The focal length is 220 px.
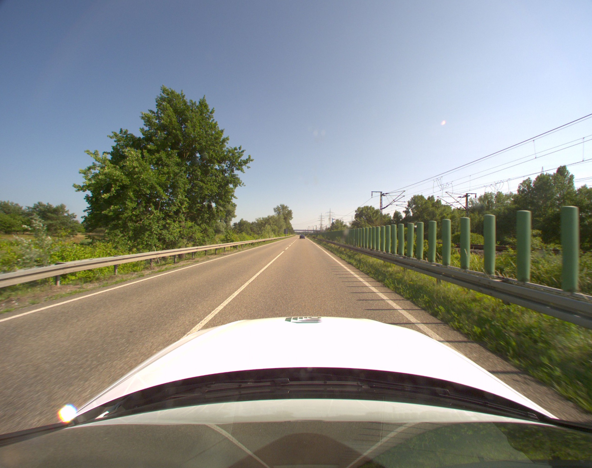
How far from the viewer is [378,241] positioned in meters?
11.1

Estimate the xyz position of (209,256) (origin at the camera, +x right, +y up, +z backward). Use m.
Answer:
(-6.28, -1.66, -15.26)

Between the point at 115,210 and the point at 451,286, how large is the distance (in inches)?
591

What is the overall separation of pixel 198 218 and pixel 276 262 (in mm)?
11324

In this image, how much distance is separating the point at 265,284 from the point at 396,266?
5.37 metres

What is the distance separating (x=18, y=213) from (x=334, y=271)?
125 metres

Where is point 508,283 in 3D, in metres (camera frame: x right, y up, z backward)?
(3.39, -0.81, -3.60)

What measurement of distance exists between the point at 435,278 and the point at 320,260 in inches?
276

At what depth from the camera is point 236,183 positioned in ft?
59.8

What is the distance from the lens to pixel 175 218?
1593 cm

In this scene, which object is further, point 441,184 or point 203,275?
point 441,184

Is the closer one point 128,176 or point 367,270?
point 367,270

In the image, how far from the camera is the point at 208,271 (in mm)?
9203

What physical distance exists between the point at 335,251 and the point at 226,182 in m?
10.5

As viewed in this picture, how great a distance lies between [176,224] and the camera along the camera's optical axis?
51.5ft

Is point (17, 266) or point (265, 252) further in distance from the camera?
point (265, 252)

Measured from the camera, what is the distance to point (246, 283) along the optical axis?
6821 mm

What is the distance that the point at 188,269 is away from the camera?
9.62 meters

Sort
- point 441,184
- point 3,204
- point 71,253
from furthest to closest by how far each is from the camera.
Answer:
point 3,204 > point 441,184 > point 71,253

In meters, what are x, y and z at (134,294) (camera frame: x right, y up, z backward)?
(-4.24, -1.57, -5.67)

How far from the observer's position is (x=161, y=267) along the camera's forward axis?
10895mm

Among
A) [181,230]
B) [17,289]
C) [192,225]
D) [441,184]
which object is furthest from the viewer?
[441,184]

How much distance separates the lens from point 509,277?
13.2 ft
